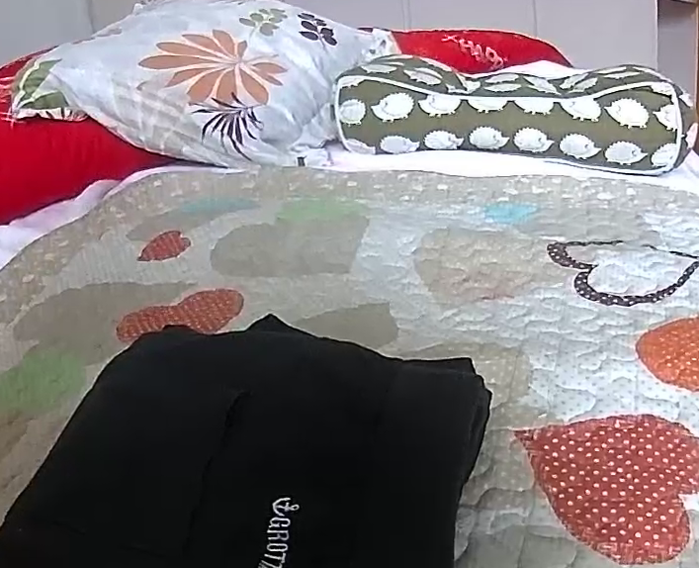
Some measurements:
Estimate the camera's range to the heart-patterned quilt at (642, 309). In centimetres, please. It's about 36.4 centimetres away.
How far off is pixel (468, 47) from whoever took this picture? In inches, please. Roughly 44.2 inches from the viewpoint.
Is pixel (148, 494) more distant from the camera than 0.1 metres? yes
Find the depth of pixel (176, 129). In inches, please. It's about 28.2 inches away.
